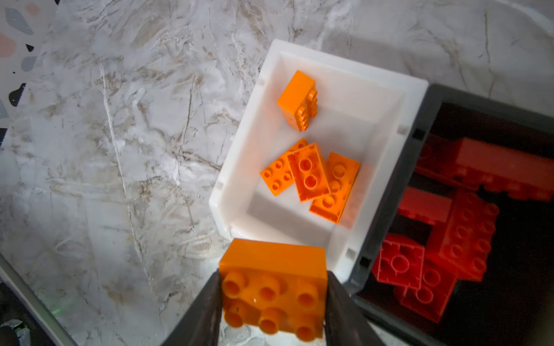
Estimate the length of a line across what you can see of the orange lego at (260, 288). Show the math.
True size: about 4.4 cm
Edges: (221, 284), (326, 295)
Size in pixels = sqrt((326 - 221)^2 + (295 - 284)^2) = 106 px
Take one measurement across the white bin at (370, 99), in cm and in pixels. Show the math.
True size: about 12.0 cm
Edges: (239, 124), (386, 183)
Size in pixels = sqrt((386 - 239)^2 + (183 - 124)^2) = 158 px
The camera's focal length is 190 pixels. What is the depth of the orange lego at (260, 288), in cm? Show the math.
Distance from the camera = focal length * true size / size in pixels = 190 * 4.4 / 106 = 7.9 cm
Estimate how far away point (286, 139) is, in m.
0.23
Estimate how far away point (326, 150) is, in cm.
21.8
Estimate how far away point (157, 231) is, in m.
0.27
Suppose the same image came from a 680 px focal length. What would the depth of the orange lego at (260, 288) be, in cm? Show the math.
Distance from the camera = focal length * true size / size in pixels = 680 * 4.4 / 106 = 28.2 cm
